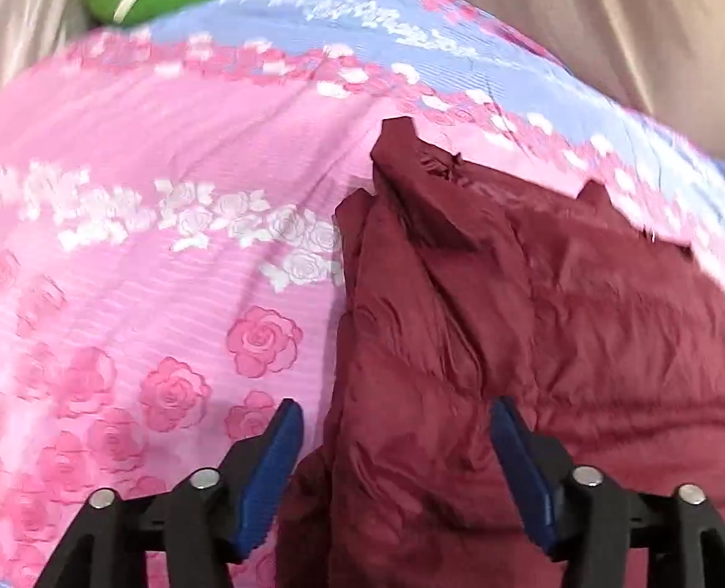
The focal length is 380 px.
Between point (523, 358) and point (260, 27), the lens is nearest to point (523, 358).
Of point (305, 280) and point (226, 501), the more remote from the camera is point (305, 280).
For point (593, 44) versus point (221, 55), closer to the camera is point (221, 55).
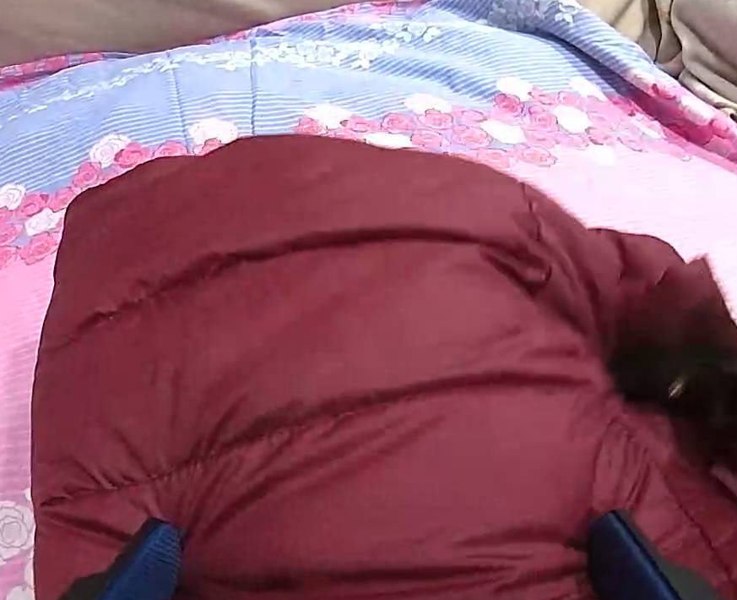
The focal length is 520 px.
Between point (283, 118) and point (142, 427), the lens is nearest to point (142, 427).
Of point (634, 97) and point (397, 500), the more remote from the camera is point (634, 97).
For point (281, 397) versus point (613, 148), closer to the camera is point (281, 397).
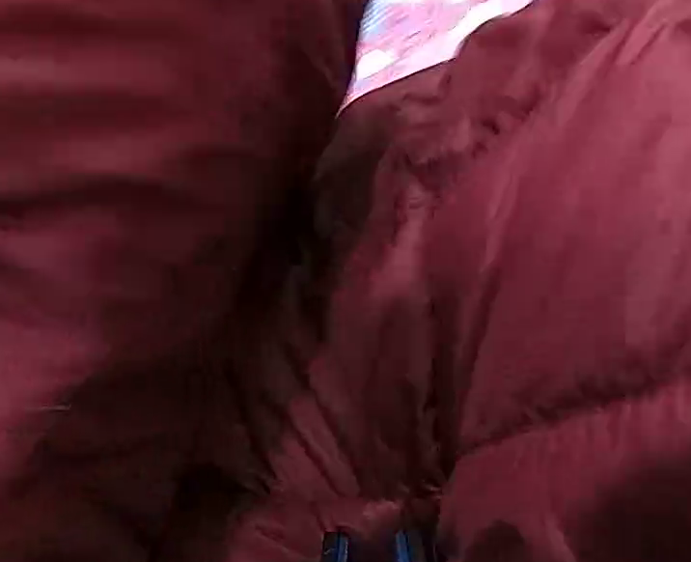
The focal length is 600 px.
Between point (40, 295) and point (457, 5), the lens is nearest to point (40, 295).
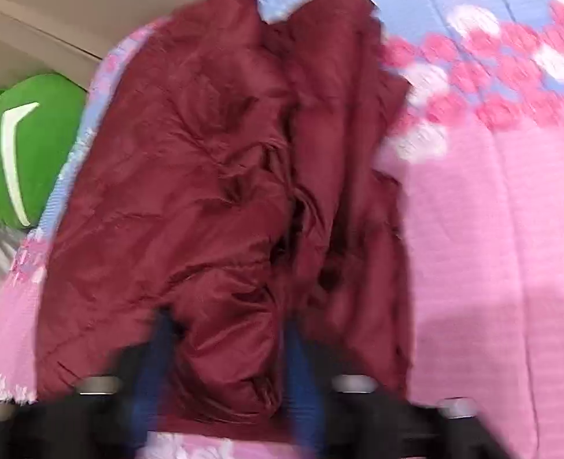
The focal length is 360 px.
Between point (477, 152) and point (402, 333), the lens is nearest to point (402, 333).
